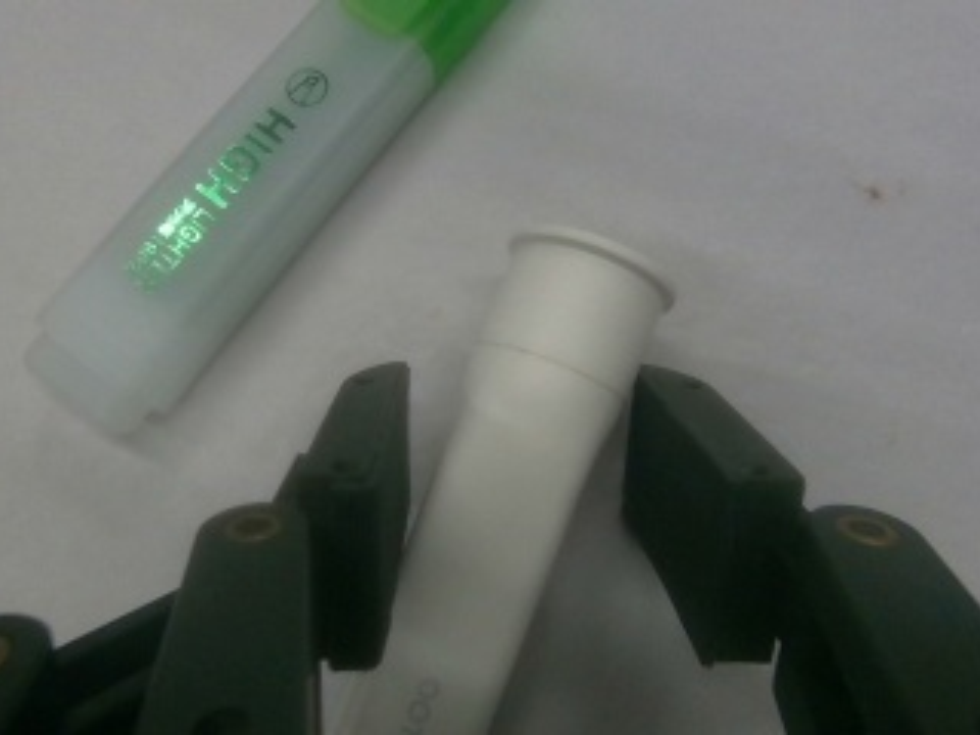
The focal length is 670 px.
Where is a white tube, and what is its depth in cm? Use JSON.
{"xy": [583, 298], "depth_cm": 9.0}
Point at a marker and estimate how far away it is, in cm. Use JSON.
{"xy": [145, 313], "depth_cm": 10.2}
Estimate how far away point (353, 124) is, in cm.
10.9
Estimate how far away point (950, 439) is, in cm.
10.7
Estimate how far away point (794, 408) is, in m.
0.109
